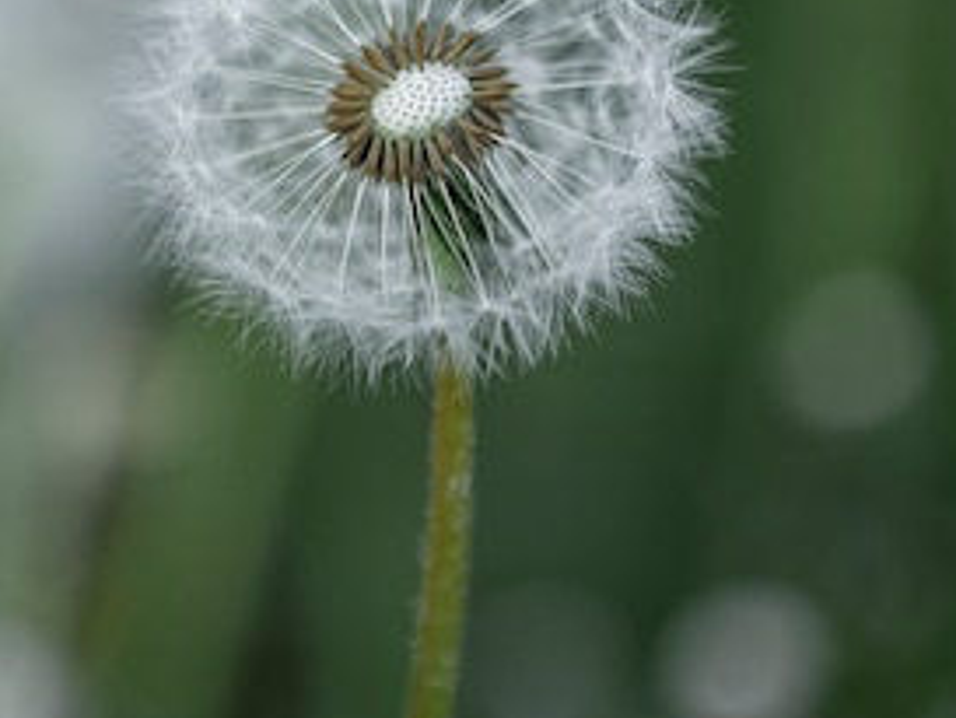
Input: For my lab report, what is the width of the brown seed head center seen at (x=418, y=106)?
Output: approximately 0.5 inches
